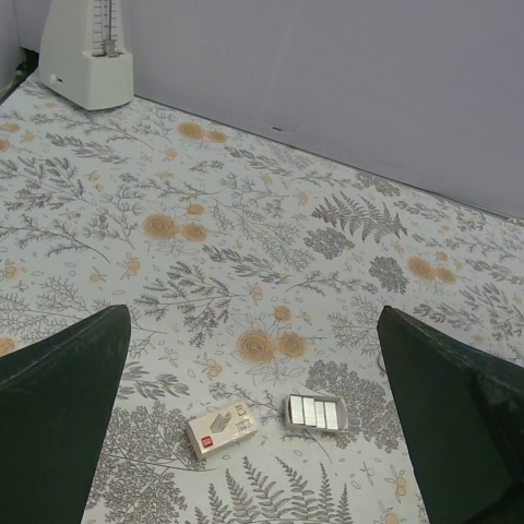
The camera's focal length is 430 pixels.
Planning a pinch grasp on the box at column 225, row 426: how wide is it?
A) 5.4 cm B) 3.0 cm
B
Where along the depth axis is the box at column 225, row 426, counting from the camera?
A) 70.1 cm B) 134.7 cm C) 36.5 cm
C
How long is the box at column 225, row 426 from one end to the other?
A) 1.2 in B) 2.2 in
B
